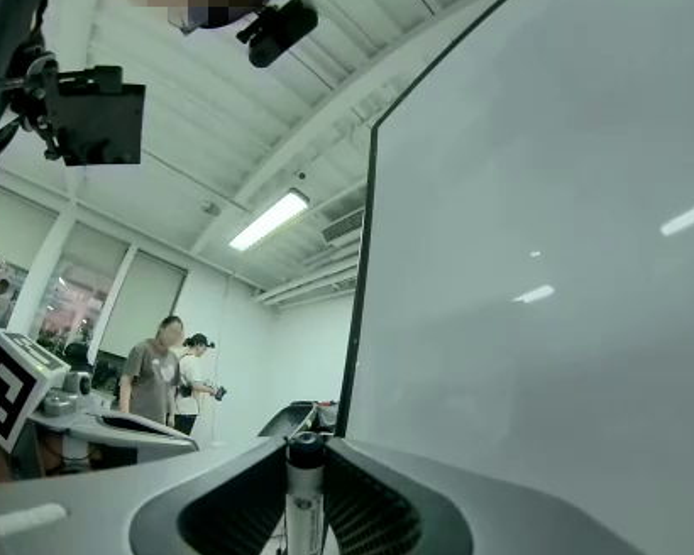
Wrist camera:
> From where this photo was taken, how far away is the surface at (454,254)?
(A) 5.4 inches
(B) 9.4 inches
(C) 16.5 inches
B
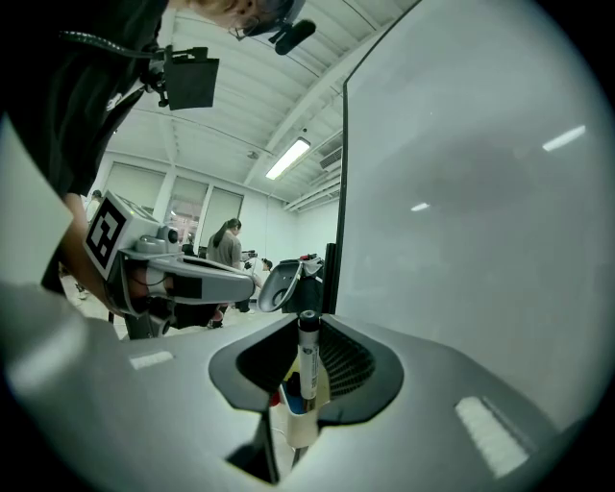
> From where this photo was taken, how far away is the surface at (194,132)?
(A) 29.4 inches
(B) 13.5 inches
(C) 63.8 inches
C
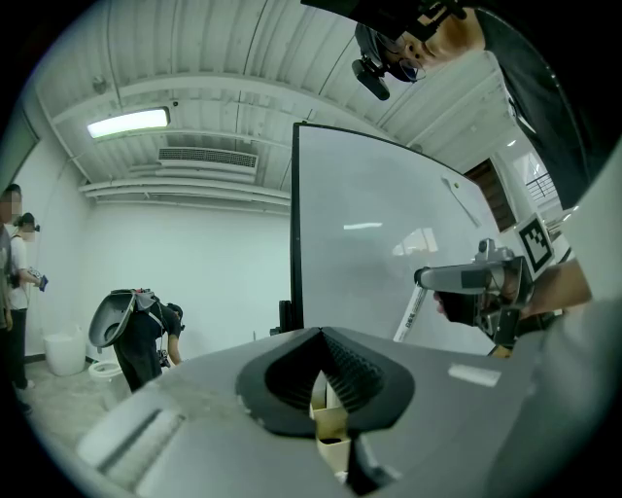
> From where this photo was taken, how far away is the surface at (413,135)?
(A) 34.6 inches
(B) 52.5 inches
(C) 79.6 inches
B
